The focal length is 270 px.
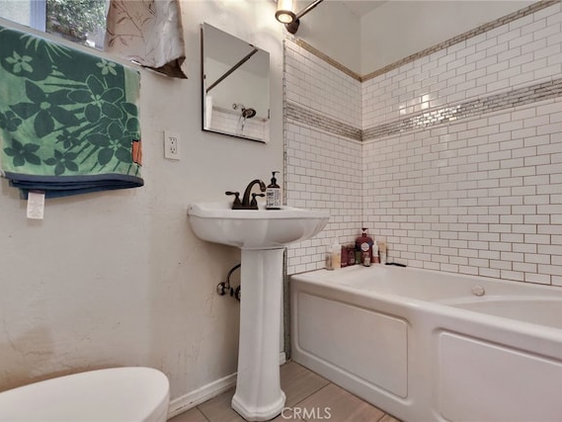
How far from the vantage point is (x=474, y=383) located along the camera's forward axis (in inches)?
40.7

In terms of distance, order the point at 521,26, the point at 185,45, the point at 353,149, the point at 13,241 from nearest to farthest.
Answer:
the point at 13,241 < the point at 185,45 < the point at 521,26 < the point at 353,149

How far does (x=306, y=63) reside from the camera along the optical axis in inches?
74.5

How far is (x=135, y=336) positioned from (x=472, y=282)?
1.90m

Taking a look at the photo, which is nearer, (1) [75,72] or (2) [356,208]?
(1) [75,72]

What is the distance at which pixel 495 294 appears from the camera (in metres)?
1.57

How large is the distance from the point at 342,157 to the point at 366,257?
806mm

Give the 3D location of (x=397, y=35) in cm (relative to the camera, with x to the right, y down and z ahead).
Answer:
(91, -138, 208)

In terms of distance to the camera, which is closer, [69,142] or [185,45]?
[69,142]

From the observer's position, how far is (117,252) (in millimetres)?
1101

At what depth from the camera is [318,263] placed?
6.24ft

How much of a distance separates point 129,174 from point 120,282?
452 millimetres

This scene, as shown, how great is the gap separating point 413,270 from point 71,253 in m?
1.97

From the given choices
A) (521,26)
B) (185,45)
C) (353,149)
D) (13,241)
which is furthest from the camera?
(353,149)

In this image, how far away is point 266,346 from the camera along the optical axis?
1.23m

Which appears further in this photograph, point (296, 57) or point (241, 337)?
point (296, 57)

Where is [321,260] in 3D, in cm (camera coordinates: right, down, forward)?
(29, 36, 192)

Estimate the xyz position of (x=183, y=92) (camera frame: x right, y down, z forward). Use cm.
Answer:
(-47, -58, 129)

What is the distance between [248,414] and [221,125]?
142cm

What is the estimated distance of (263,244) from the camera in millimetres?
1112

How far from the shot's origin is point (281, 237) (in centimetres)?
109

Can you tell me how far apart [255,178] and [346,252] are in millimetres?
946

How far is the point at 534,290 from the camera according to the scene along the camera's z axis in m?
1.45
